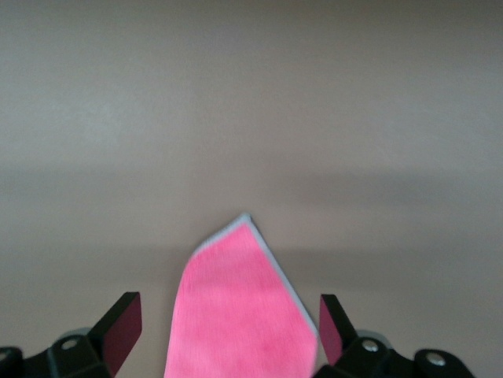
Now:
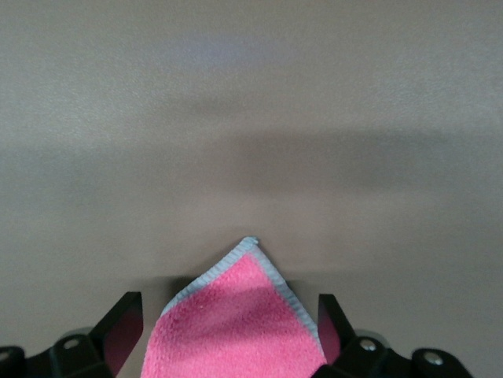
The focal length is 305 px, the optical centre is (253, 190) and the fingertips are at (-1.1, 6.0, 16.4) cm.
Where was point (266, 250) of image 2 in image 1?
[258, 225]
